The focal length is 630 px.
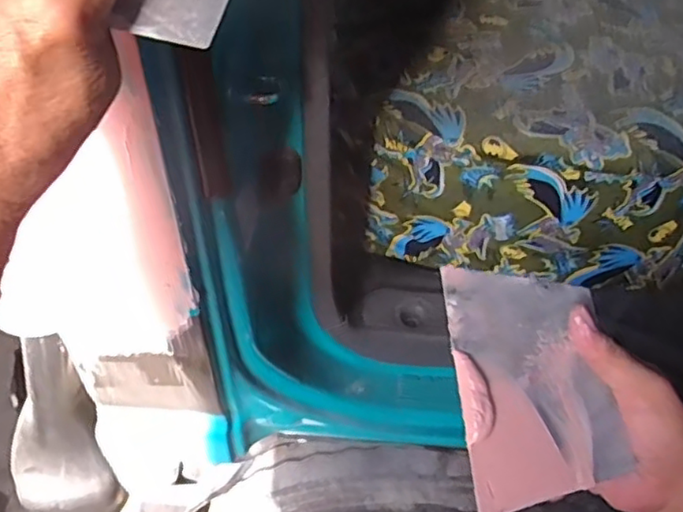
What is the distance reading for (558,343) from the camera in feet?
1.281

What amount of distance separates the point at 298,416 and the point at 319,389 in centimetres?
3.5

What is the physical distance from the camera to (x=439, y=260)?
0.740m

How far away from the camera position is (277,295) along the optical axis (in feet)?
2.019

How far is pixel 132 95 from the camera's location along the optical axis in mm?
369

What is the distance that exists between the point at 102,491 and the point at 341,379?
589mm

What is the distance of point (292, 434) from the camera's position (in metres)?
0.709

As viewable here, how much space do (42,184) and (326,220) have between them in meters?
0.328

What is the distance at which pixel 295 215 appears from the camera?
0.567 metres

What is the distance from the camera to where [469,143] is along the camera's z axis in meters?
0.622

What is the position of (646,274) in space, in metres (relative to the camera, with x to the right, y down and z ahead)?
(0.367, 0.022, 0.739)

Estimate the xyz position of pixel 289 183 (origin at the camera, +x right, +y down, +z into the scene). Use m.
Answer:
(-0.043, -0.061, 0.529)

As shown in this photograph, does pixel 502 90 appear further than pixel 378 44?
No

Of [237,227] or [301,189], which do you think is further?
[301,189]

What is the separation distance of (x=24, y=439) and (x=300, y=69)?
32.72 inches

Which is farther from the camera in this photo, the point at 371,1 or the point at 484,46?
the point at 371,1

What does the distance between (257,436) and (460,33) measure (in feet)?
1.736

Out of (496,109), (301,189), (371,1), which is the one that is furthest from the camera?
(371,1)

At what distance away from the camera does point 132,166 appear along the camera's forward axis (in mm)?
412

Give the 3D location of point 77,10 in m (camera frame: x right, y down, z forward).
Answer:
(-0.097, -0.091, 0.234)

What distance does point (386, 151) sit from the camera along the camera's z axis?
2.130 ft

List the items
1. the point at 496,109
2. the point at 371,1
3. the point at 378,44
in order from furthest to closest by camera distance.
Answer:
the point at 371,1 > the point at 378,44 > the point at 496,109

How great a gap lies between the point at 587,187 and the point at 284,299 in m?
0.338
